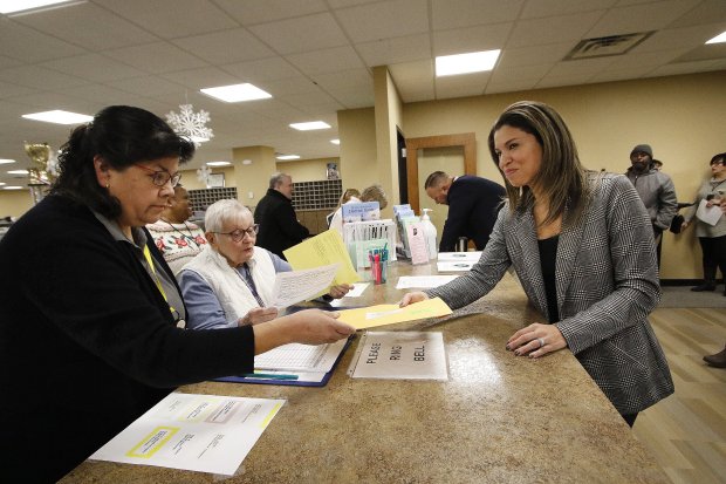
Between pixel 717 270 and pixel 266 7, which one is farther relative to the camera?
pixel 717 270

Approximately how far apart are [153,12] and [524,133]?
107 inches

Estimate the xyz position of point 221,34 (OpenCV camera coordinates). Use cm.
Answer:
(-114, -168, 301)

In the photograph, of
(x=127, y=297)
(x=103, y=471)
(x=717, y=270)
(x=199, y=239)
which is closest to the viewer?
(x=103, y=471)

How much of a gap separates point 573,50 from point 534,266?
384cm

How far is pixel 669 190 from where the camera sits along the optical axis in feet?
14.8

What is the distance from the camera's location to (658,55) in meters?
4.17

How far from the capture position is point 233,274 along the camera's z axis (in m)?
1.44

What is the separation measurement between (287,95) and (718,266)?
6110 millimetres

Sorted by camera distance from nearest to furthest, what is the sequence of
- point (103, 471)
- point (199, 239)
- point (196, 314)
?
point (103, 471) < point (196, 314) < point (199, 239)

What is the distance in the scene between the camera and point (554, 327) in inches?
36.9

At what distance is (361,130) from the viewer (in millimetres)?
6180

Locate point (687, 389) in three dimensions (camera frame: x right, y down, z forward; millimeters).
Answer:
(2118, 962, 2422)

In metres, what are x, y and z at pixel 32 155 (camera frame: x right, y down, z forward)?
(-1.80, -0.47, 2.02)

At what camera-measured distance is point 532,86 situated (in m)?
5.19

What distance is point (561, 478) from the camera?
515mm

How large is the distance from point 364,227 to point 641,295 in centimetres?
135

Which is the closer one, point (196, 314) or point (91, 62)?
point (196, 314)

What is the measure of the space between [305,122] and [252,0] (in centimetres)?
424

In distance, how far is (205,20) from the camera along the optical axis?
276 cm

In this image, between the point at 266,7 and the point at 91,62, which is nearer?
the point at 266,7

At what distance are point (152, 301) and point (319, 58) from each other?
11.2 feet

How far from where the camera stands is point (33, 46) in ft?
9.76
